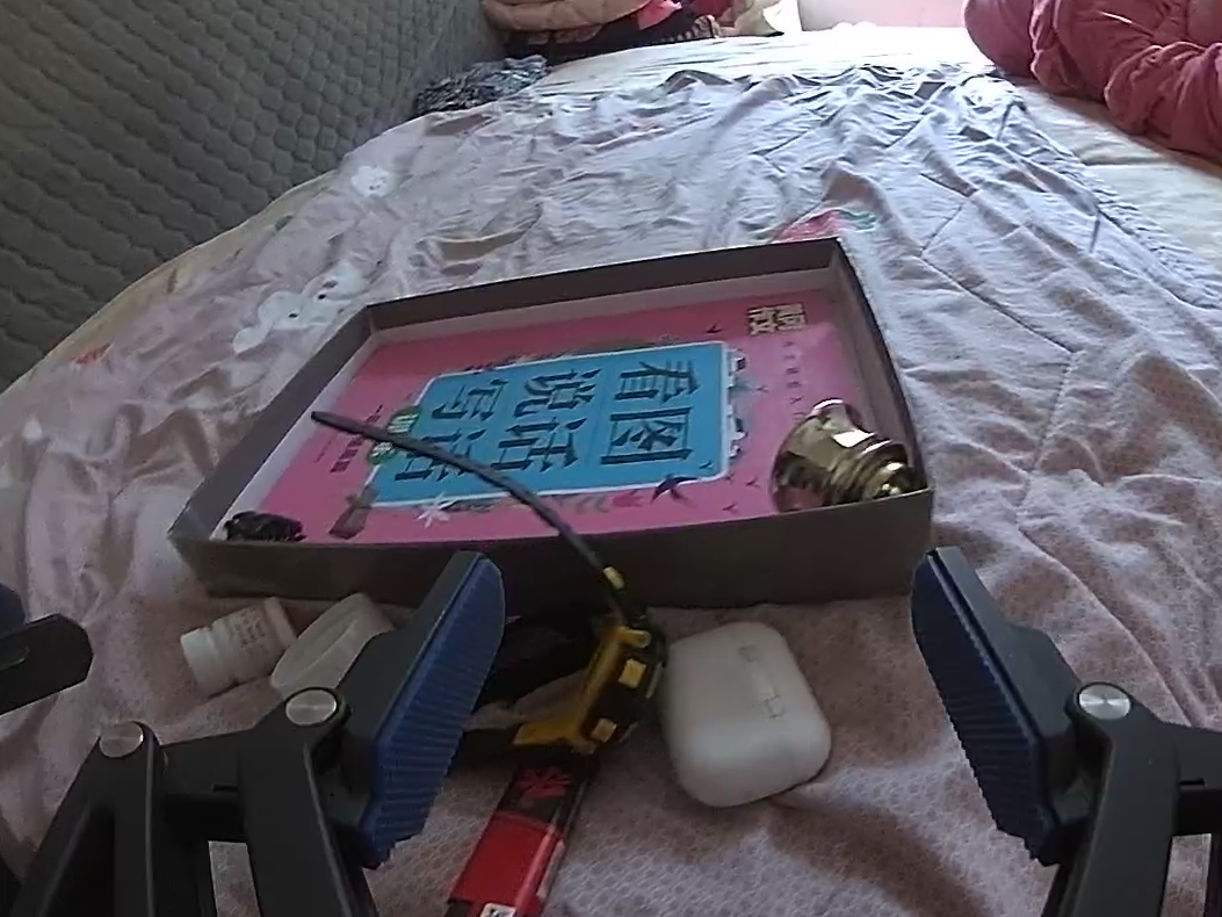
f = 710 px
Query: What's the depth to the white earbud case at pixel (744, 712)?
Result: 18.1cm.
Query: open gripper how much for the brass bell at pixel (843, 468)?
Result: 4.0cm.
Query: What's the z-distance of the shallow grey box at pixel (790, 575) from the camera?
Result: 22.0cm.
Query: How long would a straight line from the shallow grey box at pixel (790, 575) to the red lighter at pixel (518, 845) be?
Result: 11.8cm.
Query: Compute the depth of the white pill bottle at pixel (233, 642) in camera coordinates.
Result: 20.9cm.
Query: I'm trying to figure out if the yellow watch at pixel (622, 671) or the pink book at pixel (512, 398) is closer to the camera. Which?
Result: The yellow watch.
